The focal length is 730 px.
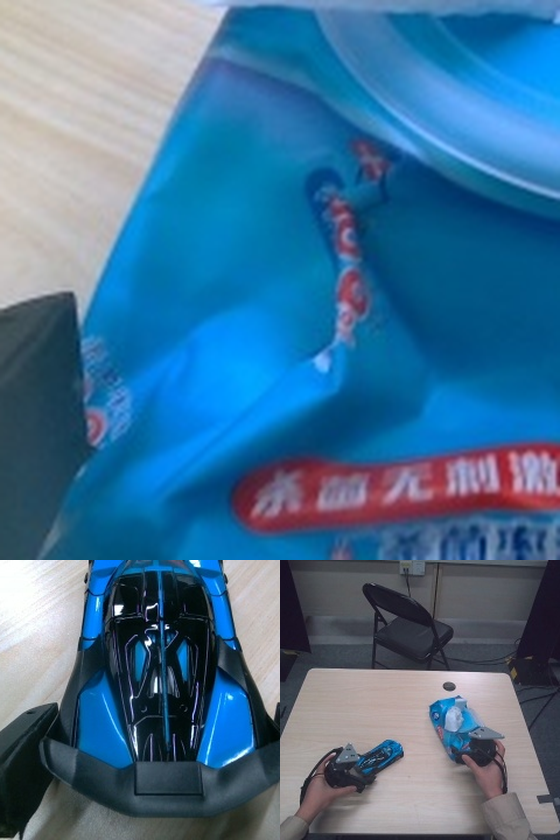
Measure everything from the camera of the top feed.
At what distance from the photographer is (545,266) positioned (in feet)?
0.343

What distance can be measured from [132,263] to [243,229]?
17mm

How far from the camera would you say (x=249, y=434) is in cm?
8.3

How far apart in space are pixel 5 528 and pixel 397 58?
77mm

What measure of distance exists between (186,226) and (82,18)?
0.140m

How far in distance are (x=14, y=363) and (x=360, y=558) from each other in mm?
52

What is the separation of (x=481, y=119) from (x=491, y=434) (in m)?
0.044

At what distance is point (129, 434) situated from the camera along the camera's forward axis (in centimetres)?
8.9

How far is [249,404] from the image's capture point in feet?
0.317

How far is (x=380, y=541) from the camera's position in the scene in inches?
3.80

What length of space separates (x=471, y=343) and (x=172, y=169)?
0.051 meters

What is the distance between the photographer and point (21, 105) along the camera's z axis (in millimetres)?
196

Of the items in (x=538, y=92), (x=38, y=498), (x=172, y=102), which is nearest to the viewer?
(x=38, y=498)

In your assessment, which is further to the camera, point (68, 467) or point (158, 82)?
point (158, 82)

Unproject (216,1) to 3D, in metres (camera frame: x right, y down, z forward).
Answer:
(-0.007, -0.033, 0.086)

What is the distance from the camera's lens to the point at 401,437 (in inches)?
4.02

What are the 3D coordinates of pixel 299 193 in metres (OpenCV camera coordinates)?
(0.003, -0.013, 0.106)

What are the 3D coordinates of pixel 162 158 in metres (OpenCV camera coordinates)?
(-0.017, -0.018, 0.110)

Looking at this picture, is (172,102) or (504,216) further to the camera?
(172,102)

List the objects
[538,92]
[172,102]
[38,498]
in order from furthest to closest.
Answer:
1. [172,102]
2. [538,92]
3. [38,498]

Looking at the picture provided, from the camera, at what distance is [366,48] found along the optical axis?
0.103m

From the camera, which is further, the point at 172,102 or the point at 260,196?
the point at 172,102

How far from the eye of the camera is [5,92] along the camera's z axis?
7.83 inches
